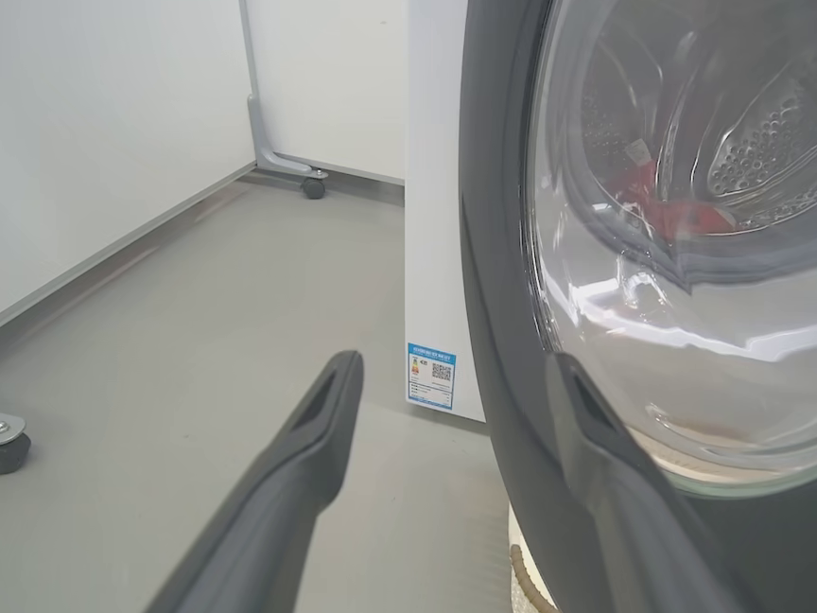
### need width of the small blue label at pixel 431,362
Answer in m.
My estimate is 0.061m.

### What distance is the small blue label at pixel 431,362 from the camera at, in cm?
57.4cm.

